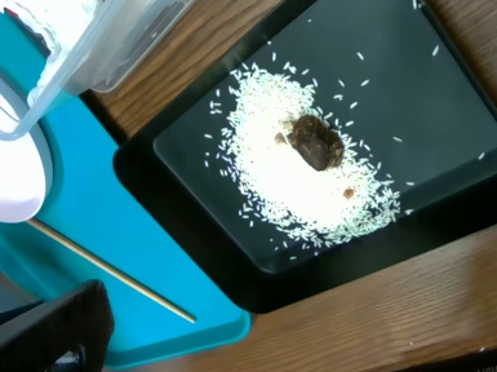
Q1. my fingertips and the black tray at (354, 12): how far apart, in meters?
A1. Around 0.211 m, I'd say.

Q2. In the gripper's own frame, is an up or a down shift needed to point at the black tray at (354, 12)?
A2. Shift up.

